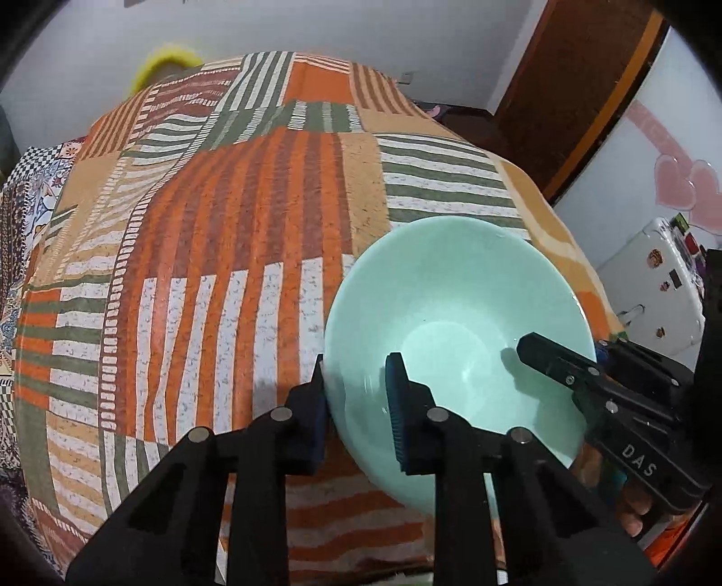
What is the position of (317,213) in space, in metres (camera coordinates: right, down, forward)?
(-0.029, -0.050, 0.173)

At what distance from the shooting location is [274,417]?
0.242 feet

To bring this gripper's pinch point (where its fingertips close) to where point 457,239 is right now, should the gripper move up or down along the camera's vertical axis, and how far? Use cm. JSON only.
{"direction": "up", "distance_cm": 6.3}

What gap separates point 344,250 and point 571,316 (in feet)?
0.47

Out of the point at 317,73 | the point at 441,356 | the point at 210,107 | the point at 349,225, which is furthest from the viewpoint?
the point at 317,73

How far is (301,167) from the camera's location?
193 mm

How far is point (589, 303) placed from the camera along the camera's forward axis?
0.19 m

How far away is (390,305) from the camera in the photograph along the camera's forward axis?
14.2 centimetres

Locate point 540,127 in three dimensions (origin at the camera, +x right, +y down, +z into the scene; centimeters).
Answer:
(117.1, -107.5, 130.4)

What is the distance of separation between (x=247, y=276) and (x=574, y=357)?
0.18m

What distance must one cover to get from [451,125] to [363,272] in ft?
6.11

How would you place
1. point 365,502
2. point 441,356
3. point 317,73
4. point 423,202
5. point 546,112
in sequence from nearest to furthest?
1. point 365,502
2. point 441,356
3. point 423,202
4. point 317,73
5. point 546,112

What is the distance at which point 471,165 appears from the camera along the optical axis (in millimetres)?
241

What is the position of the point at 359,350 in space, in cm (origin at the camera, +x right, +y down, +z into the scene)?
(-0.1, 2.7, 12.3)

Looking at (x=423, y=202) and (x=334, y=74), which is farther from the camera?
(x=334, y=74)

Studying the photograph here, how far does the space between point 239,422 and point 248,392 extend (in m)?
0.02

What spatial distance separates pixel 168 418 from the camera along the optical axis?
0.376 ft

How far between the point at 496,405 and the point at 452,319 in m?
0.06

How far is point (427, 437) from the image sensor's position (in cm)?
7.0

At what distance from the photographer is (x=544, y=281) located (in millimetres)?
140

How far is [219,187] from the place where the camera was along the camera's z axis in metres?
0.18

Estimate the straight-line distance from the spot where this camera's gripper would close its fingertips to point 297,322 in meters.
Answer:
0.04

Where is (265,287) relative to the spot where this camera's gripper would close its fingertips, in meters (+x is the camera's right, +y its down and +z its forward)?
(-0.054, -0.037, 0.019)

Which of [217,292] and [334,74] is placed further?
[334,74]

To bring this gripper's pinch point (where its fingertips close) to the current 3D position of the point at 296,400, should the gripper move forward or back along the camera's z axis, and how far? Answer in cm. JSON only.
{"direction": "back", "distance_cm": 4.5}

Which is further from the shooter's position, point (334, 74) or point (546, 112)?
point (546, 112)

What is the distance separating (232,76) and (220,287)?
452 mm
